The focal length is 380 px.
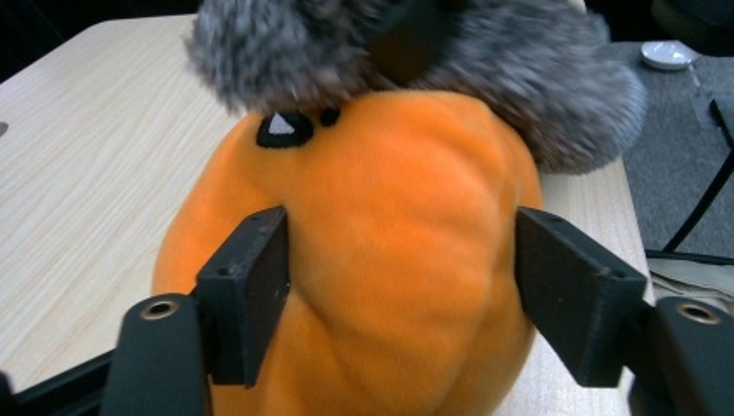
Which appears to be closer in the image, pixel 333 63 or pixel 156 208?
pixel 333 63

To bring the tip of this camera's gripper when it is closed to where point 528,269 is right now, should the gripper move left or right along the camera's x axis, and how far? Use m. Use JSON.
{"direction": "right", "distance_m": 0.027}

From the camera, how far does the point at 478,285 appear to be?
0.083 m

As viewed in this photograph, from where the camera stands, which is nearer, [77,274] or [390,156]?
[390,156]

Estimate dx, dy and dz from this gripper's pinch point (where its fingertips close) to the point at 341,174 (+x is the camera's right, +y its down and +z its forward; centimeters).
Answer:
(-1.6, -1.6, -2.3)

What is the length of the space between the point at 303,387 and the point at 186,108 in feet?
0.961

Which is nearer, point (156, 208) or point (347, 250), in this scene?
point (347, 250)

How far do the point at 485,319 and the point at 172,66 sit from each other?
0.404 m

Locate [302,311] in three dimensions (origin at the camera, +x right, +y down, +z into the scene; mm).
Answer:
(-15, 23, 84)

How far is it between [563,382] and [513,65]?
117 mm

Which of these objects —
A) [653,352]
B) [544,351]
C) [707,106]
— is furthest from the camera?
[707,106]

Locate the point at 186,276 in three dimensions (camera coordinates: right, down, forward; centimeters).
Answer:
(-4.5, 1.7, 9.4)

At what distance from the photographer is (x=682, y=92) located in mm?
1185

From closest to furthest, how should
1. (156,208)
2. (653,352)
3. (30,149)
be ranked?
(653,352) < (156,208) < (30,149)

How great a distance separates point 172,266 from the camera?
9.7 centimetres

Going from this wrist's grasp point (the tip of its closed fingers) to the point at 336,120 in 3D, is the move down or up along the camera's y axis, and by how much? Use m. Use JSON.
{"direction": "up", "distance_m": 0.029}

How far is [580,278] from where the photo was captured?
7.0cm

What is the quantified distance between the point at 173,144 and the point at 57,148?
112 mm

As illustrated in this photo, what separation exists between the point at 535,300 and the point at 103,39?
1.878ft

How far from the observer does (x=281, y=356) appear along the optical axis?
88 millimetres

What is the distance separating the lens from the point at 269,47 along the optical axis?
2.90 inches

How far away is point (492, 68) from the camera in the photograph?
0.096 m

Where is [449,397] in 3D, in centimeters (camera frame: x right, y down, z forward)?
(1.8, 4.1, 8.1)

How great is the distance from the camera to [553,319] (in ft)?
0.255

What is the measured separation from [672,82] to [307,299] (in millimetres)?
1589

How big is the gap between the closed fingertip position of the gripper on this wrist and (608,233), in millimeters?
126

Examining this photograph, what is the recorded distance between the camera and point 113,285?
205mm
